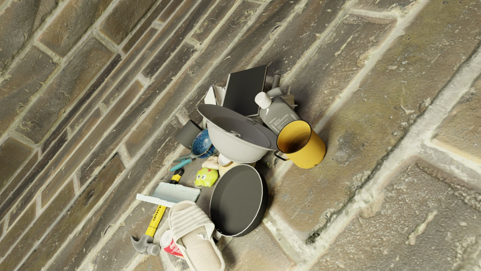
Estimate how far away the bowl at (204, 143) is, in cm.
121.1
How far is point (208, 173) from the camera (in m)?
1.125
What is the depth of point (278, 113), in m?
0.947
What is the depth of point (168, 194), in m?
1.125
